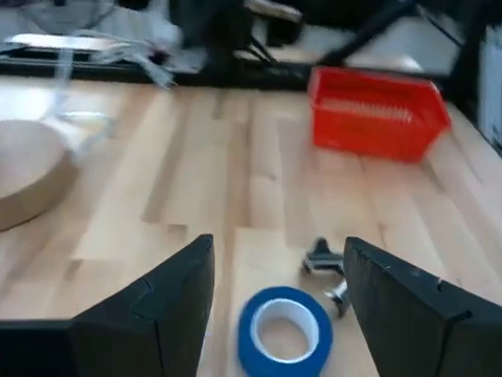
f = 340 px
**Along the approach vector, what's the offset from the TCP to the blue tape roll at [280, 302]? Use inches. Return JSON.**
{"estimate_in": 3.8}

